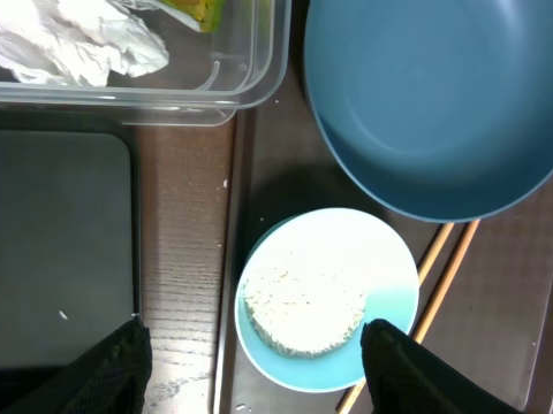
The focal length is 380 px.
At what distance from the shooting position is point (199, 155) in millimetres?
246

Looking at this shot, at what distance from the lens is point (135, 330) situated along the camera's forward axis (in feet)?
0.279

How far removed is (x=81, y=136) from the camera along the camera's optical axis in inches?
8.80

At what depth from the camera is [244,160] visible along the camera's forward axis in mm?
252

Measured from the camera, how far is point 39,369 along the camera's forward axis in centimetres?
23.9

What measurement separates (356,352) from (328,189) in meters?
0.118

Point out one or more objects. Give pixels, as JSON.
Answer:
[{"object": "yellow-green snack wrapper", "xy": [196, 12]}]

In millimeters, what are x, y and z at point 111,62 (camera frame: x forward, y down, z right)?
(201, -80, -92)

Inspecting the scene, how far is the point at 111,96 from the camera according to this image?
13.7 cm

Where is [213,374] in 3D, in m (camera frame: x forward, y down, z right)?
(0.273, 0.124, -0.047)

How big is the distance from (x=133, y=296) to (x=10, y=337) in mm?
81

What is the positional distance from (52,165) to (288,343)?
0.196 meters

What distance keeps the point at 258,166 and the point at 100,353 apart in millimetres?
194

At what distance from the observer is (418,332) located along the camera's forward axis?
0.305 m

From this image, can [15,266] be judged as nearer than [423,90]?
Yes

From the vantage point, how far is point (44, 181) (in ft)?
0.729

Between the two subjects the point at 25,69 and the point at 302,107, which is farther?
the point at 302,107

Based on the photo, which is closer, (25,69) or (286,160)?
(25,69)
